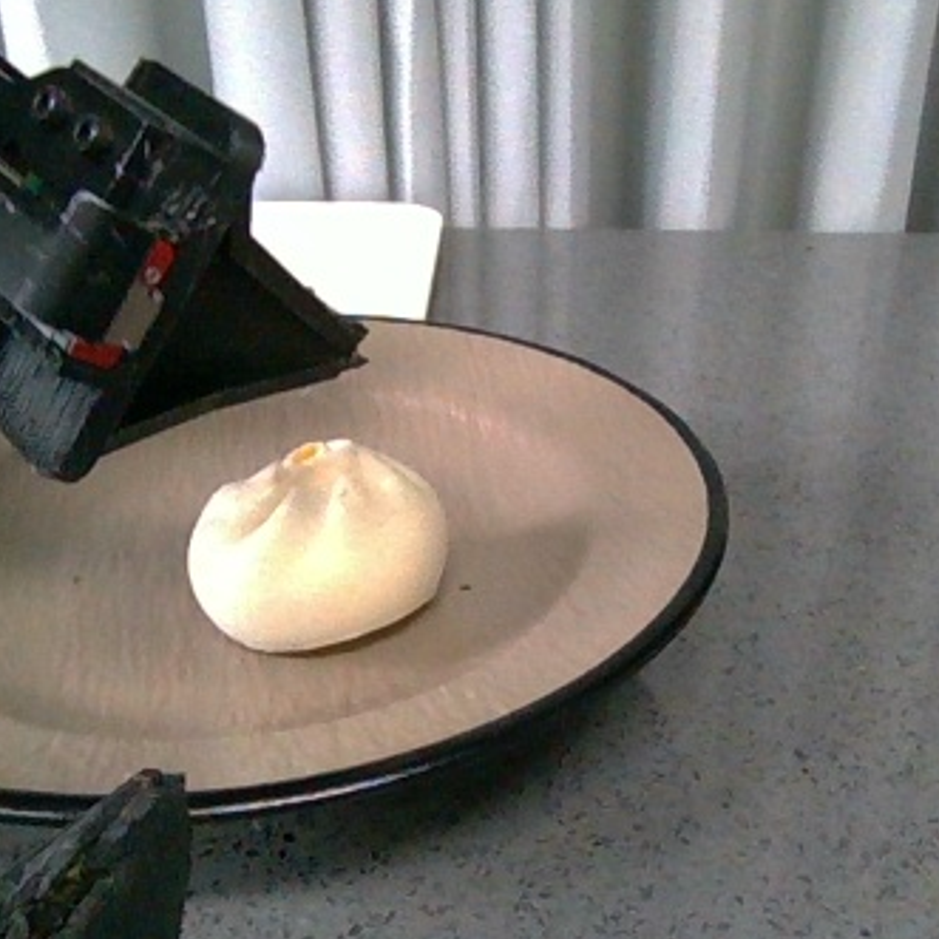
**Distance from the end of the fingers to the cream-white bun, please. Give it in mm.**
149 millimeters

